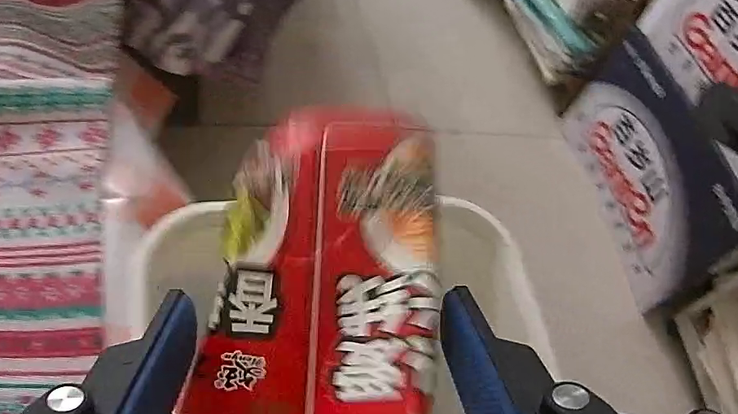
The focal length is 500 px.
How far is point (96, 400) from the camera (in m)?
0.074
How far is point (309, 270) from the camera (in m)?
0.111
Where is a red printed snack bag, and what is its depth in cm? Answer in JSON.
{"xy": [317, 373], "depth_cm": 10.2}
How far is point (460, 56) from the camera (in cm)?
85.3
